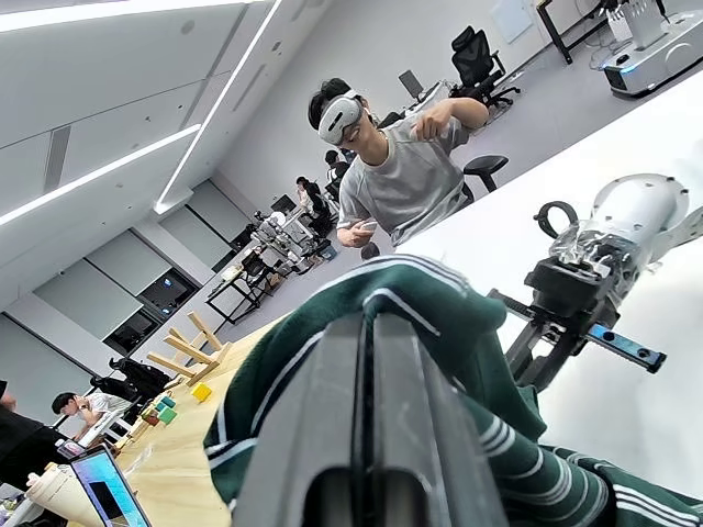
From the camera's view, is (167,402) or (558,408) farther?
(167,402)

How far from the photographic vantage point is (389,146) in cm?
115.3

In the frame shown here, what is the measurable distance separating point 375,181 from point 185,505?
106.4cm

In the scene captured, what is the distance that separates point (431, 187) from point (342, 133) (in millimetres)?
395

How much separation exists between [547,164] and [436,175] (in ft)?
1.940

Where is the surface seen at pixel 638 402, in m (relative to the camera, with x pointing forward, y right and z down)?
(0.259, 0.219, 0.092)

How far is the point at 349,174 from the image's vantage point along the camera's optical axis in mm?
1259

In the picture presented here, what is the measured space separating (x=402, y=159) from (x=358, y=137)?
0.198 m

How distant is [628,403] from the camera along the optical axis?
263 millimetres

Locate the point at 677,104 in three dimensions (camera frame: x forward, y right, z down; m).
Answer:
(0.489, 0.479, -0.270)

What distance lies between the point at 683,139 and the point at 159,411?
1490mm

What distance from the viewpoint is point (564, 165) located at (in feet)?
1.995

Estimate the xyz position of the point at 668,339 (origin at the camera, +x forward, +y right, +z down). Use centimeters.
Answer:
(27.8, 26.0, 4.6)

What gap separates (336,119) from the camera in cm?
99.5

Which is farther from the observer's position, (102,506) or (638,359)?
(102,506)

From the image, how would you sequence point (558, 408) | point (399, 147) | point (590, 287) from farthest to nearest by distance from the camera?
point (399, 147)
point (558, 408)
point (590, 287)

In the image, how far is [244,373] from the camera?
0.101 metres

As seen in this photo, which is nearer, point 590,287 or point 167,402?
point 590,287

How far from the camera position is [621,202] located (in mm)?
250

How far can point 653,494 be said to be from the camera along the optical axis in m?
0.141

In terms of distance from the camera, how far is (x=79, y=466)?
56.8cm

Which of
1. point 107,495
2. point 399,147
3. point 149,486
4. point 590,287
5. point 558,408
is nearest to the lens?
point 590,287

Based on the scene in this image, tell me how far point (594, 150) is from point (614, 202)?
41.4 centimetres
